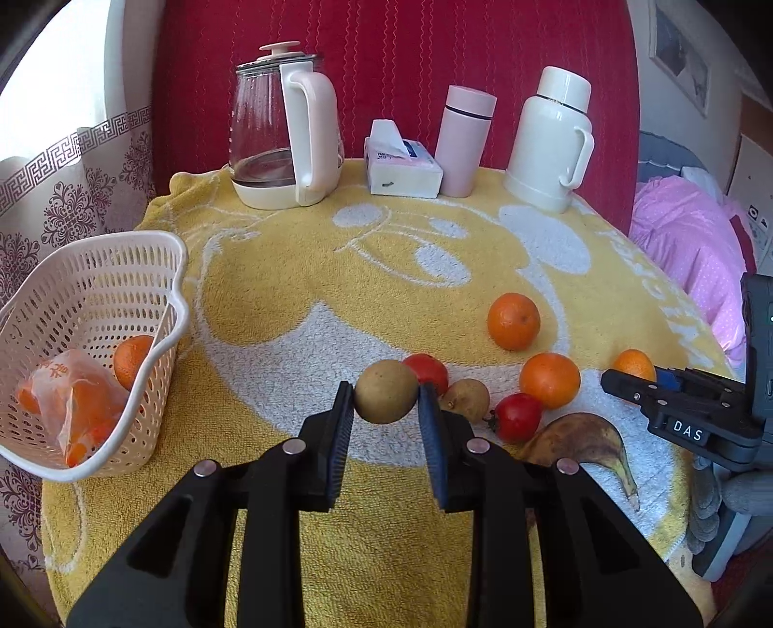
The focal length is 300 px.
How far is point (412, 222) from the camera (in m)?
0.303
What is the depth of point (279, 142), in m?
0.275
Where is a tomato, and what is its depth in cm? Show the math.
Location: (429, 369)
Edge pixels: (412, 354), (447, 389)
Apparent size = √((447 − 412)² + (389 − 354)²) = 49 px
Physical size ≈ 2.8 cm
Depth = focal length × physical size / apparent size = 300 × 2.8 / 49 = 17.1 cm
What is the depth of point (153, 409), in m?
0.106
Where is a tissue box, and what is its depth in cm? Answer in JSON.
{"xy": [400, 166], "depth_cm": 33.5}
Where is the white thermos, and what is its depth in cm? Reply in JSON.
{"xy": [551, 140], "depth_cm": 33.8}
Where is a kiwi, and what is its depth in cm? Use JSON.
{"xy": [385, 392], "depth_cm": 11.2}
